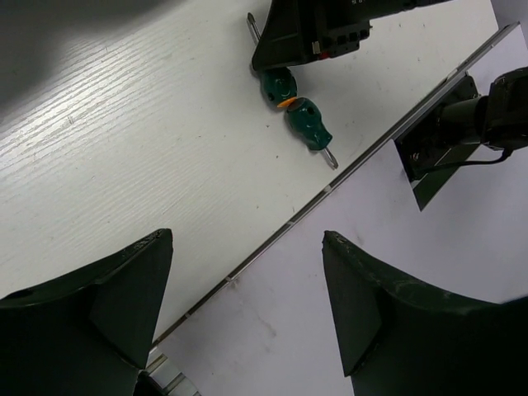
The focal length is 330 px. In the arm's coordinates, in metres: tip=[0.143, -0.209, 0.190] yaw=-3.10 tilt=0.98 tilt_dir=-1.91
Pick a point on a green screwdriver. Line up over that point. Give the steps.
Green screwdriver: pixel (277, 82)
Where the gripper would land: (160, 218)
Gap right in the picture ≈ 0.106 m
Gap up in the picture ≈ 0.136 m
Picture right, in the arm's axes = (cos(yaw), sin(yaw)) = (cos(-3.10), sin(-3.10)) = (-0.999, -0.042)
Picture up, in the arm's axes = (-sin(yaw), cos(yaw)) = (0.042, -0.999)
Move = gap right × picture right + gap up × picture up = 0.106 × (-0.999, -0.042) + 0.136 × (0.042, -0.999) = (-0.100, -0.140) m
Goal = tip + move = (0.143, -0.209) + (-0.100, -0.140) = (0.043, -0.349) m
Distance to move = √((-0.100)² + (-0.140)²) = 0.172 m
Lined up before moving (within 0.02 m)? 0.172 ≥ 0.02, so no
